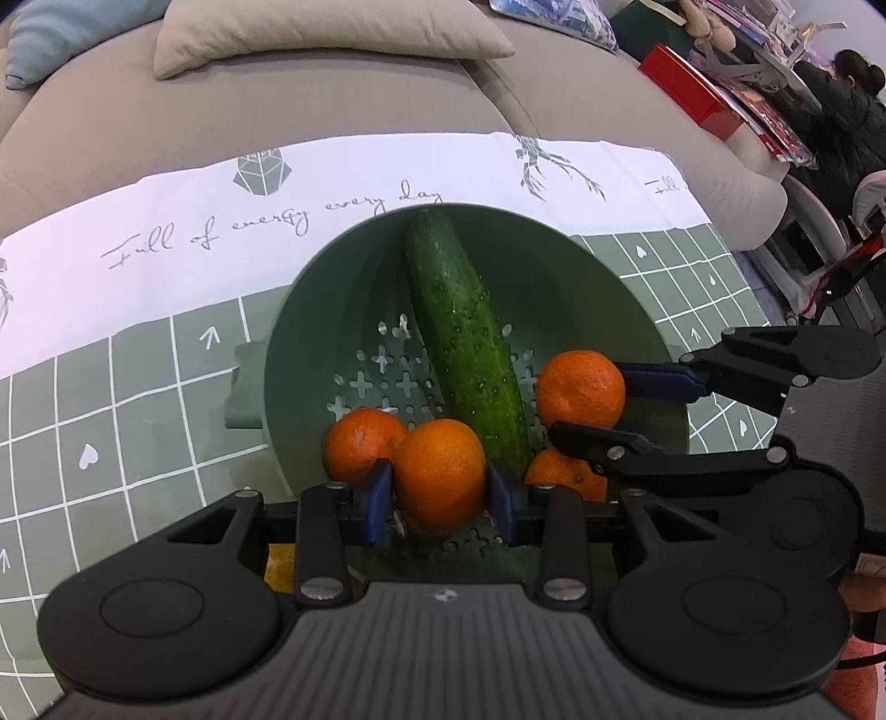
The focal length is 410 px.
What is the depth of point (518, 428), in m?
0.20
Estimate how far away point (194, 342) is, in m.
0.22
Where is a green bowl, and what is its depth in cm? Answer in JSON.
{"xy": [343, 346], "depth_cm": 22.2}
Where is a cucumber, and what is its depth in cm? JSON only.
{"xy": [459, 328], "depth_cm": 18.8}
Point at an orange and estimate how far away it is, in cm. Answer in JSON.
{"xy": [438, 463], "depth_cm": 13.7}
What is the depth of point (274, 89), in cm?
33.5
